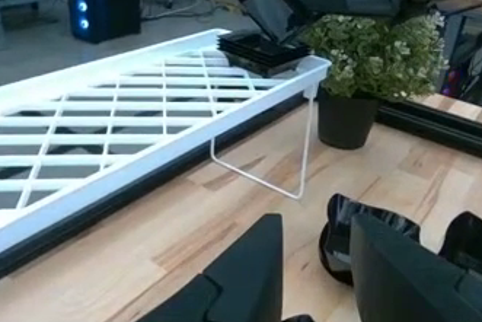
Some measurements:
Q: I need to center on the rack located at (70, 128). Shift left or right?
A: Left
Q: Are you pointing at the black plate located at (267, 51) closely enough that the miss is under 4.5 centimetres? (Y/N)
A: Y
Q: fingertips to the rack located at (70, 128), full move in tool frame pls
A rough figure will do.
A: Left by 0.14 metres, then down by 0.03 metres, then forward by 0.19 metres
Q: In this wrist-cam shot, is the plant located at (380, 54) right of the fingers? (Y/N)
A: Y
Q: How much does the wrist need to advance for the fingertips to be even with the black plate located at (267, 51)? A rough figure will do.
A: 0.31 metres
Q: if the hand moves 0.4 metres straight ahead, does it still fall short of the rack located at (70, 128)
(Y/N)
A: N
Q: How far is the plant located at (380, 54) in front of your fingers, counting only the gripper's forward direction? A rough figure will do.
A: 0.41 metres
